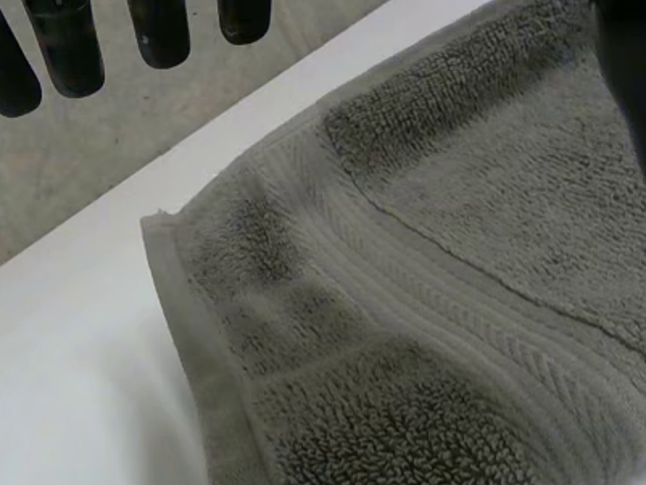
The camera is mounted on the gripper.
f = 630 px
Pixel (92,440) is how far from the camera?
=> roughly 26.3 centimetres
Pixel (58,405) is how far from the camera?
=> roughly 30.0 centimetres
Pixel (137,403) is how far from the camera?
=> roughly 27.1 centimetres
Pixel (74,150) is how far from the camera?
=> roughly 54.8 centimetres
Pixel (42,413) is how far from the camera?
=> roughly 30.2 centimetres
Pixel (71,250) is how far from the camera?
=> roughly 48.3 centimetres
